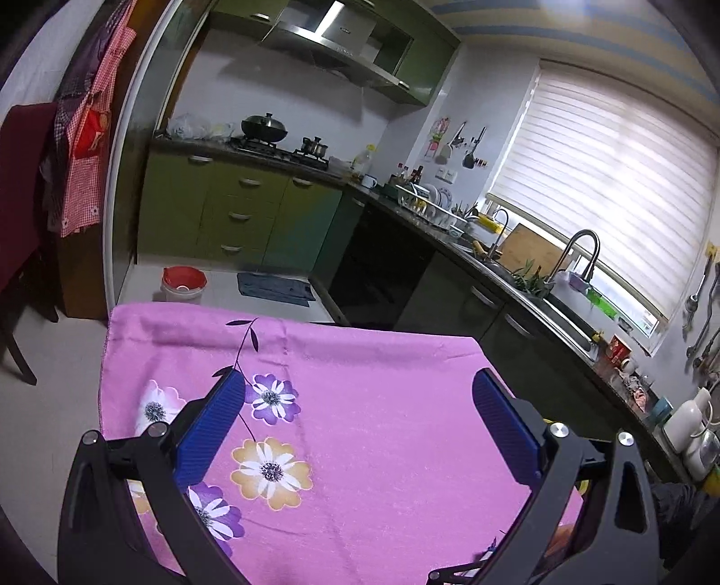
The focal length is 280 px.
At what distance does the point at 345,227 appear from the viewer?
1728 millimetres

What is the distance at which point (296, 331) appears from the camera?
35.0cm

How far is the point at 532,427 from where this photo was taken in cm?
6.7

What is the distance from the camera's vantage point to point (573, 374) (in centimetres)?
66.7

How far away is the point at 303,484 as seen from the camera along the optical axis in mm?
203

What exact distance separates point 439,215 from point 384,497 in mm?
1466

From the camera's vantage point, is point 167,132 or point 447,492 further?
point 167,132

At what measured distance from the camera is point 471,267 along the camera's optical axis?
1019 mm

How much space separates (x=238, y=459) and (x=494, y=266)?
1312 mm

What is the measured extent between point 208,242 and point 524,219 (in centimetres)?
191.6

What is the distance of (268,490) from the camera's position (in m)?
0.185

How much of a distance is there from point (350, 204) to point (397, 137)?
904mm

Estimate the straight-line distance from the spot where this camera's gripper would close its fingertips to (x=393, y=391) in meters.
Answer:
0.250

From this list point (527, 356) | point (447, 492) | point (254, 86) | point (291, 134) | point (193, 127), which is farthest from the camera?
point (291, 134)

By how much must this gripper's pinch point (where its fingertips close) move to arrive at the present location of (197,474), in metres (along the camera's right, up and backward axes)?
(-0.049, -0.020, 0.069)

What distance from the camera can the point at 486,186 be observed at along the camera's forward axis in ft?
5.080

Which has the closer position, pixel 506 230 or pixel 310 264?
pixel 506 230

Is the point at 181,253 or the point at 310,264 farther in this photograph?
the point at 310,264

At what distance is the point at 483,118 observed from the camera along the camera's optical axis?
1.494 m

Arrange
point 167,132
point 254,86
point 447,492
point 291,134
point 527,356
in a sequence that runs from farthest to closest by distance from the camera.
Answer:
point 291,134, point 254,86, point 167,132, point 527,356, point 447,492

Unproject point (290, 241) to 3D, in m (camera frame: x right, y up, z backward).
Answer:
(-0.451, 0.361, -1.791)

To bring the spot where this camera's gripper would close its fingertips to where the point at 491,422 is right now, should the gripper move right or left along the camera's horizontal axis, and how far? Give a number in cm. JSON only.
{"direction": "right", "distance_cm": 5.2}

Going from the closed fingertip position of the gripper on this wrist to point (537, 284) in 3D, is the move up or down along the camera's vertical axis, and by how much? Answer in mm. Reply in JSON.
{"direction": "up", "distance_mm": 86}

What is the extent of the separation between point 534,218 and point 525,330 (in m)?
0.885

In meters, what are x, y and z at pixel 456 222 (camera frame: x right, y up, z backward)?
(0.591, 0.438, -1.543)

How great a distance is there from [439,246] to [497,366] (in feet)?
1.826

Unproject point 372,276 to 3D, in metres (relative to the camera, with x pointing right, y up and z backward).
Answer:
(0.081, 0.105, -1.505)
